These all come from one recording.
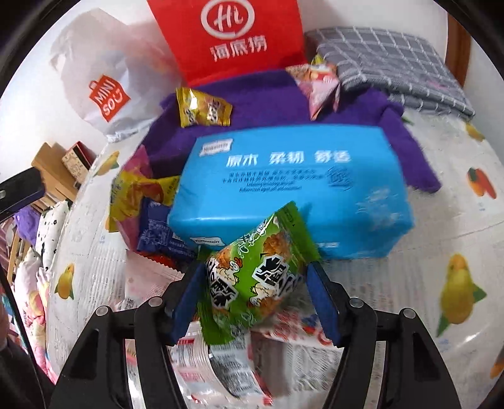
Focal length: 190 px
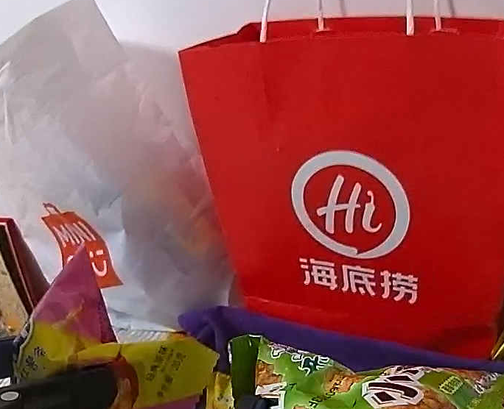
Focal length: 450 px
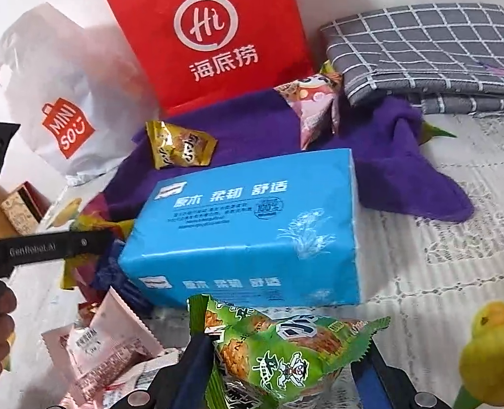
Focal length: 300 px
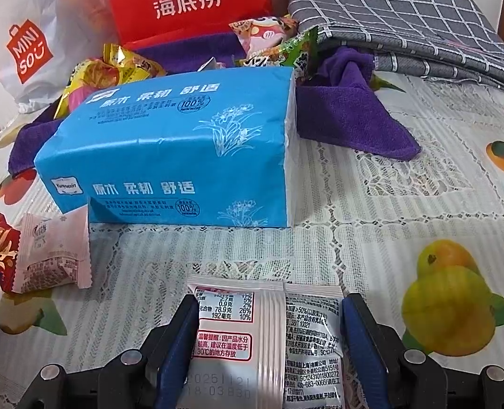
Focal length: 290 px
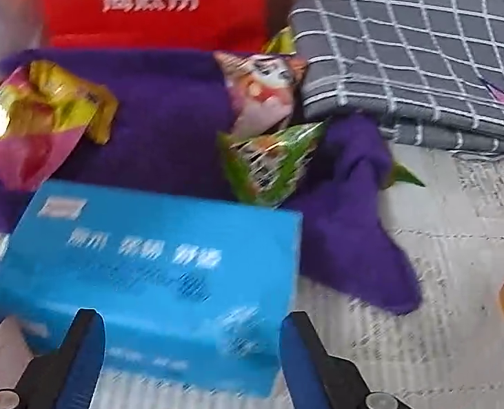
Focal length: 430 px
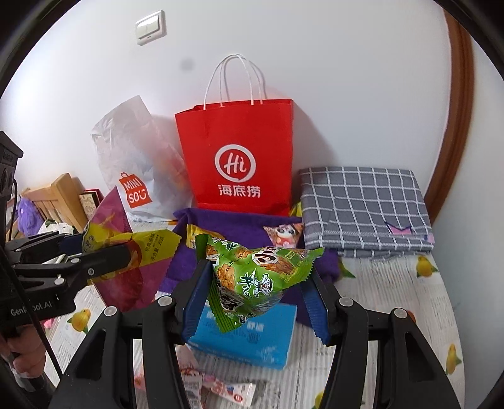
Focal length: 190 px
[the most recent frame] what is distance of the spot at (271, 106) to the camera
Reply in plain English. It's about 29.9 centimetres away.
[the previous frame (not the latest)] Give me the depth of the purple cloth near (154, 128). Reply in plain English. I'd say 35.4 centimetres.
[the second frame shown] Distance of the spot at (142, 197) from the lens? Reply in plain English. 37.6 centimetres from the camera.
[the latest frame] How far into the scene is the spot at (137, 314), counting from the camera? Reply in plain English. The depth is 6.7 centimetres.
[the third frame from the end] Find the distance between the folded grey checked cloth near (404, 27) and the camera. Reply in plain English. It's 28.2 centimetres away.
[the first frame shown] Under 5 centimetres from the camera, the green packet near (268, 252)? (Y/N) N
